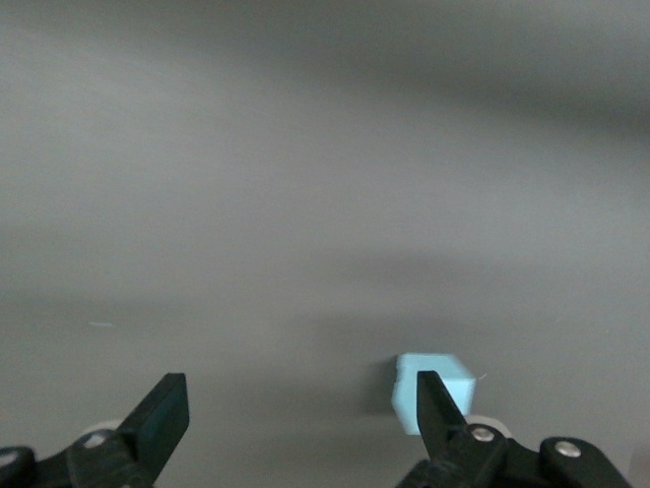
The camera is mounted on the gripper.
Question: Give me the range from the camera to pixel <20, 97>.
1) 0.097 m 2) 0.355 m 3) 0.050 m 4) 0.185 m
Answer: 2

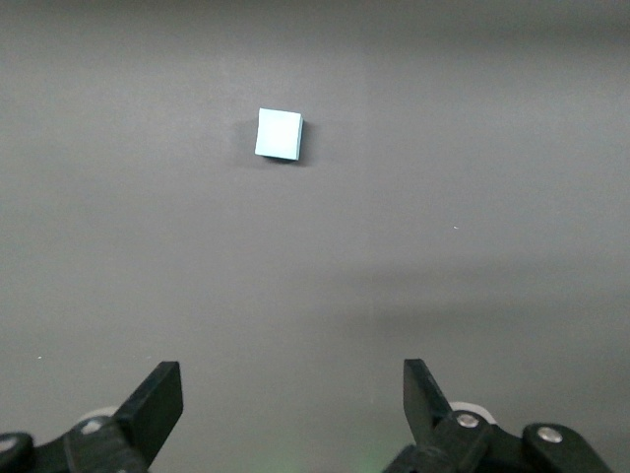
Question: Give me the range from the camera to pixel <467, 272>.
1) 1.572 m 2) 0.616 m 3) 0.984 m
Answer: 2

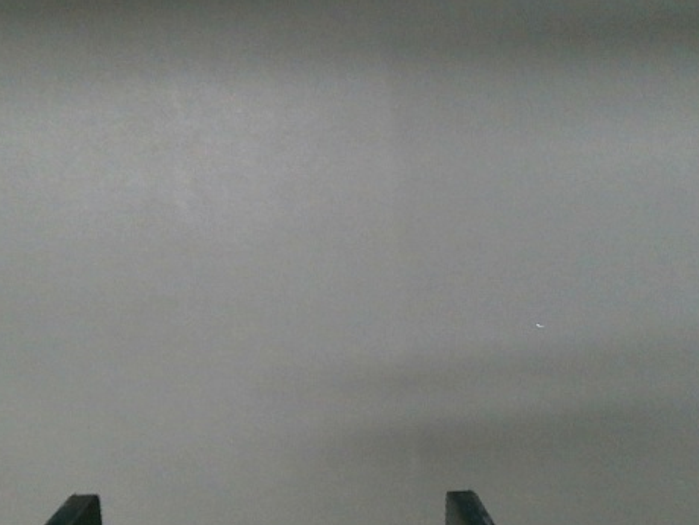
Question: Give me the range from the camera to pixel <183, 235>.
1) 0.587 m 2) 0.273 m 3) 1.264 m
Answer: 1

